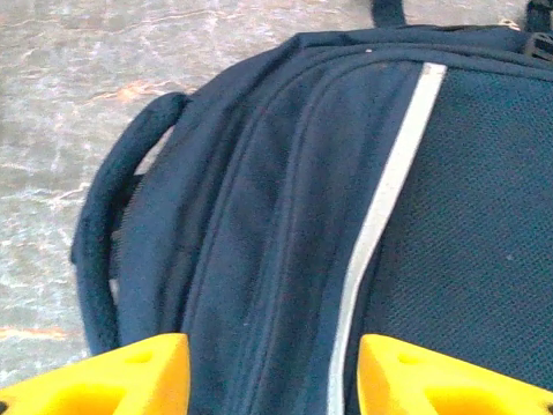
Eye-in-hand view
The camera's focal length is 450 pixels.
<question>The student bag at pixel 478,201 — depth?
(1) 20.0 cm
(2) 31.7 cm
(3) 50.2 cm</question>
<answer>1</answer>
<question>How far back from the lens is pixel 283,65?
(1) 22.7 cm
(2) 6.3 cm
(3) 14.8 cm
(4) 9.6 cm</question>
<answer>1</answer>
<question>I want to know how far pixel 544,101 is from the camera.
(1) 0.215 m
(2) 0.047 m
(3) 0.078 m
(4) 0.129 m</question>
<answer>1</answer>
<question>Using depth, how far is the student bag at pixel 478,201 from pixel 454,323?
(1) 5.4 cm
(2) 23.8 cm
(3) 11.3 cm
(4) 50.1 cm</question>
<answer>1</answer>
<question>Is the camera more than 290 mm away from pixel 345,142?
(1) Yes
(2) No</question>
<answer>2</answer>
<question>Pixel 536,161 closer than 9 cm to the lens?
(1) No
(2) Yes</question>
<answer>1</answer>
